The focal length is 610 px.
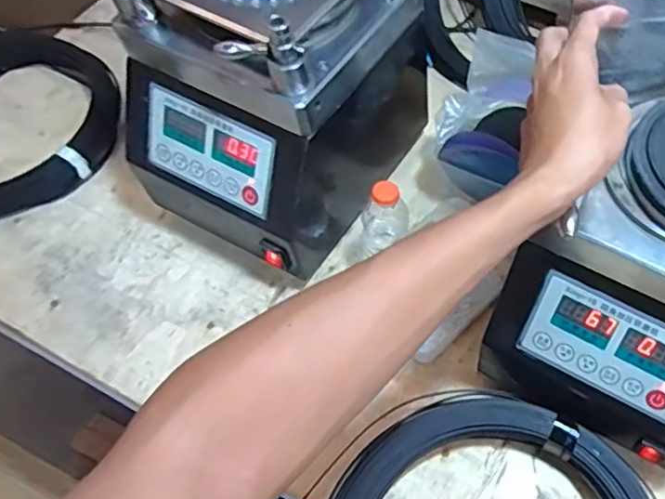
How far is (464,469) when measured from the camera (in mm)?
590

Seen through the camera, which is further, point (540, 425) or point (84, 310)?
point (84, 310)

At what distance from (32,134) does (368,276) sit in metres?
0.73

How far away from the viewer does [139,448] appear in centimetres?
28.3

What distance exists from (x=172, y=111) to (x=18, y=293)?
0.29 metres

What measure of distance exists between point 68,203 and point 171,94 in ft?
0.87

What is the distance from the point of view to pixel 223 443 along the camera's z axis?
0.954ft

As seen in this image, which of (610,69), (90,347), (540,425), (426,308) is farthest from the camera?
(90,347)

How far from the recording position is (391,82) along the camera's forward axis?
2.550ft

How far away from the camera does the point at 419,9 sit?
662 mm

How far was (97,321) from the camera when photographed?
0.76m

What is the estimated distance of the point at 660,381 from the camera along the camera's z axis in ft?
1.53

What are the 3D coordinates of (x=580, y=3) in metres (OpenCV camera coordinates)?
(0.187, -0.186, 0.443)

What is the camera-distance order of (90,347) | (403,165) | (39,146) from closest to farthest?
(90,347) → (403,165) → (39,146)

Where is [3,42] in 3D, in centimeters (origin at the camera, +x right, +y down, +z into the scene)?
(-44.3, -28.6, 101.0)

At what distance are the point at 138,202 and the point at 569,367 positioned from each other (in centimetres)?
59.3

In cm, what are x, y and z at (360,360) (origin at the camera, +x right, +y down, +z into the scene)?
(1.7, 5.9, 32.4)

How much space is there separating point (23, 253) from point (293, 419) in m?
0.62

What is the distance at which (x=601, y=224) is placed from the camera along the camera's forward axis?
17.78 inches

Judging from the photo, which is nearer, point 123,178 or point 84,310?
point 84,310

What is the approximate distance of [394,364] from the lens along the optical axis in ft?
1.12

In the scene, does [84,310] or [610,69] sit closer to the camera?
[610,69]

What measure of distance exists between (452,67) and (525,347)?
551mm
